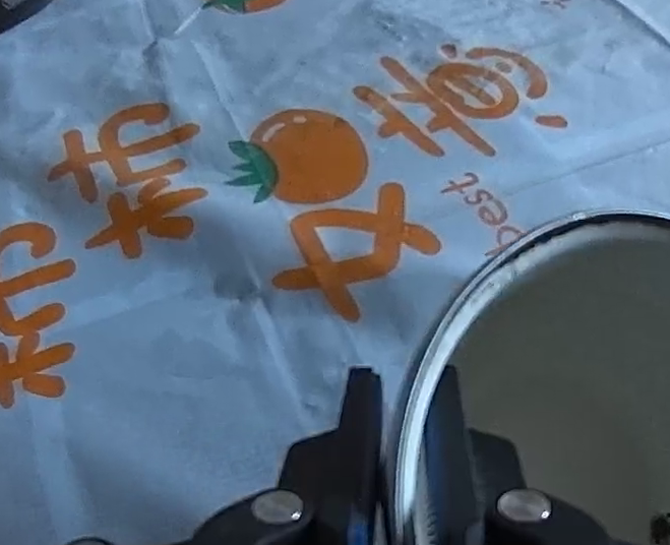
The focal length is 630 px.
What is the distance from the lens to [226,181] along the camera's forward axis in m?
0.24

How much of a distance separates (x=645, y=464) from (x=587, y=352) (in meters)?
0.04

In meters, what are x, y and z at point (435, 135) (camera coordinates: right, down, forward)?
(0.042, -0.057, 0.255)

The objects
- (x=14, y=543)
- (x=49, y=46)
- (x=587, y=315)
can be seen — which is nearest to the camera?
(x=587, y=315)

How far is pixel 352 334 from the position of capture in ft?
0.66

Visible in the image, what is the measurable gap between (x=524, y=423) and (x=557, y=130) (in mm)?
169

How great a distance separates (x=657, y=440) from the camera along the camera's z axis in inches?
5.14

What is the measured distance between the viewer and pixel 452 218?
9.01 inches

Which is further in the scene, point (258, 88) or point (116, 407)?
point (258, 88)

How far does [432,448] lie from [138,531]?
0.11m

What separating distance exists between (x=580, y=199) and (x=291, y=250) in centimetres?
11.6

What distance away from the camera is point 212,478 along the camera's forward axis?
17.5cm

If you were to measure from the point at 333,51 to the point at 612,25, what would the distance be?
16.2 cm

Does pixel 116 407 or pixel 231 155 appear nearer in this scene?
pixel 116 407

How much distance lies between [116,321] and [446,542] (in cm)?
15.8

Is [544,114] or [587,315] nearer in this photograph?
[587,315]

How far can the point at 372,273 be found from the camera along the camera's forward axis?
0.21 metres

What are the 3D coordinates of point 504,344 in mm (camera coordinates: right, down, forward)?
(35, 15, 125)

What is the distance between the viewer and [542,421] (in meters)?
0.13

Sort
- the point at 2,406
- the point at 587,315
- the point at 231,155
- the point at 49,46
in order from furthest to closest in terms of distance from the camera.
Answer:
the point at 49,46 > the point at 231,155 > the point at 2,406 > the point at 587,315

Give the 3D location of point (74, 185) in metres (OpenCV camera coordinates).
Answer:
(-0.109, -0.034, 0.242)

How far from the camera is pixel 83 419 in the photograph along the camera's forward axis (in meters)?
0.18

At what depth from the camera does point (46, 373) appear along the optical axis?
0.636 feet
